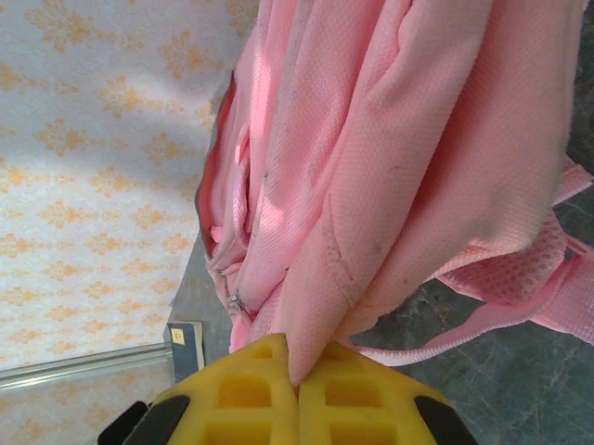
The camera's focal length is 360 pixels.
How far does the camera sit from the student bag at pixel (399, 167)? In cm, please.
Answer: ~6.9 centimeters
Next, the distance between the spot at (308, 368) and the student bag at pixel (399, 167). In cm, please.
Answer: ~4.3 centimeters
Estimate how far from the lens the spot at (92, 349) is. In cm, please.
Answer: ~86.2 centimeters
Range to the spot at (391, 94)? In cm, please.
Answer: ~6.7 centimeters
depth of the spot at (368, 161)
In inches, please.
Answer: ~2.7 inches
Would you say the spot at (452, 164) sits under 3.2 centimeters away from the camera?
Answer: no
